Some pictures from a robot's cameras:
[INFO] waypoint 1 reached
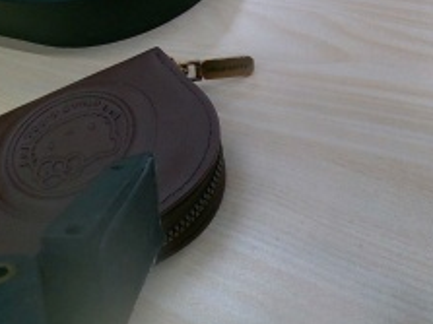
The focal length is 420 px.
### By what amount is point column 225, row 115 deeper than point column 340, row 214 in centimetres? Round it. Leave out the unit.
4

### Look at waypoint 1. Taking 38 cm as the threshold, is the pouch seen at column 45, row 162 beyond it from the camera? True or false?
False.

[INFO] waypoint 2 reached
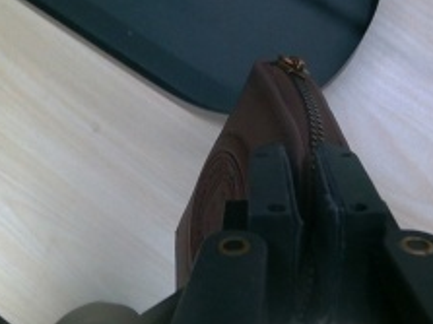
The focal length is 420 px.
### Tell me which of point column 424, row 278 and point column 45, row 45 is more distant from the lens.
point column 45, row 45

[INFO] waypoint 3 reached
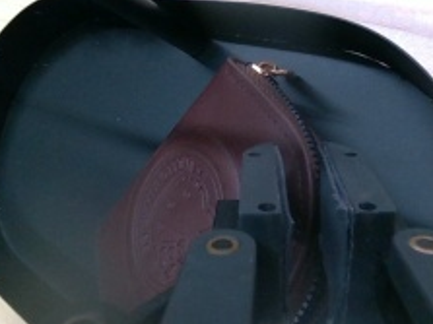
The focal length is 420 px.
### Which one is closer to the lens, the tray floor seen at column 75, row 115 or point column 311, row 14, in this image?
point column 311, row 14

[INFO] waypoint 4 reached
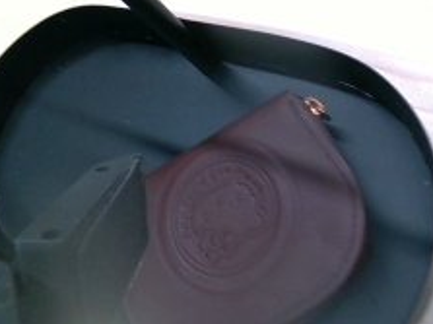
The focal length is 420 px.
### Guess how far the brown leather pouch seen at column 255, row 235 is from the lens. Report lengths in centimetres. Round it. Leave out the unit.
16

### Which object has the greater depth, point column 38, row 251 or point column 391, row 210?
point column 391, row 210

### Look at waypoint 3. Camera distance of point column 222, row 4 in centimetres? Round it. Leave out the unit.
16

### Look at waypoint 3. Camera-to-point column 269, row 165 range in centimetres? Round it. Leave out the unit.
10

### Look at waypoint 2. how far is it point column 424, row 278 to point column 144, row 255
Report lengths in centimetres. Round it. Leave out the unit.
25

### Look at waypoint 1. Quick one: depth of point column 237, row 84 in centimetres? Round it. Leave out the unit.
20

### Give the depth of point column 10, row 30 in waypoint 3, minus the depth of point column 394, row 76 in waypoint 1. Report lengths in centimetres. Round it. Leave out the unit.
9

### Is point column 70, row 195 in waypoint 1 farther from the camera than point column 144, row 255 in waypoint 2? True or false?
False.

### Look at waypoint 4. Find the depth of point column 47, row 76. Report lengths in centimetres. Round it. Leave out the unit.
31

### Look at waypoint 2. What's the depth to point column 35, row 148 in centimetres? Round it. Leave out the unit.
30

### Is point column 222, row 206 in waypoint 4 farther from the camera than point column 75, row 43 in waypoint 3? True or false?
False.

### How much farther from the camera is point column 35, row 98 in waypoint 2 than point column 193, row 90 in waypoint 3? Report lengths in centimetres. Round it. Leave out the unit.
9

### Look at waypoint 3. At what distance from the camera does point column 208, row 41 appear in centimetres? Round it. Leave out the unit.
20

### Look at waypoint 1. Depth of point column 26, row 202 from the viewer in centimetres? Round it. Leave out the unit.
15

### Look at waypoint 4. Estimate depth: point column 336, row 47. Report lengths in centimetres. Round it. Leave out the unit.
21

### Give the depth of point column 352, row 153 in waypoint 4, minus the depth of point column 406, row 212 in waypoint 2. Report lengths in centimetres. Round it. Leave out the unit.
-7

